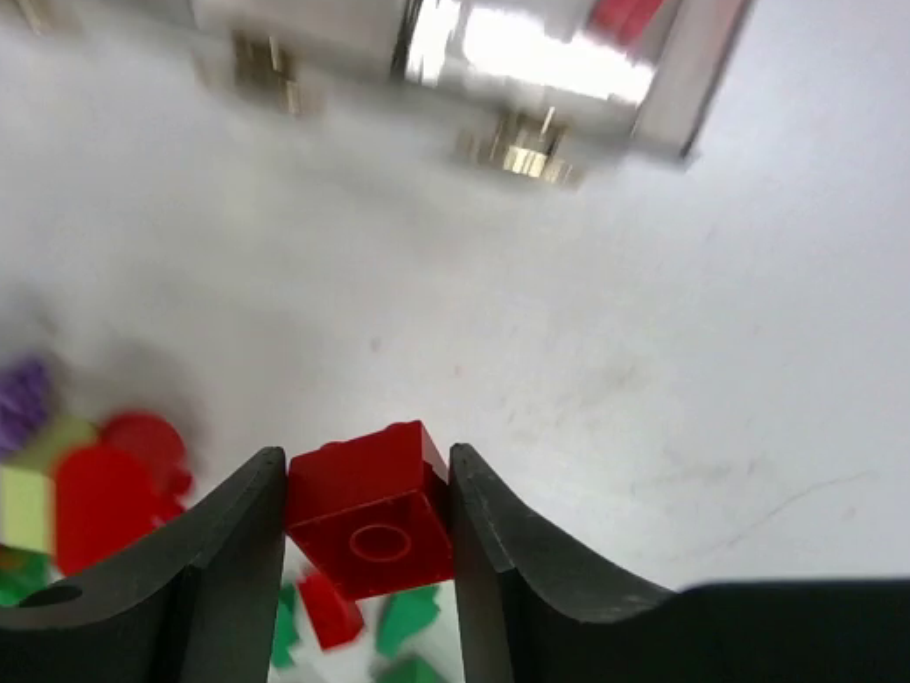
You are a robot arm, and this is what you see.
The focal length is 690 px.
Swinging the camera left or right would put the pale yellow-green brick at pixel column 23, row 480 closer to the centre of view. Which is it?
left

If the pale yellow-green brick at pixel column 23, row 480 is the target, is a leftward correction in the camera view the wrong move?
no

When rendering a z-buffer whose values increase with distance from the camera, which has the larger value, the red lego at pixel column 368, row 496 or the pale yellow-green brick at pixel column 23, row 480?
the pale yellow-green brick

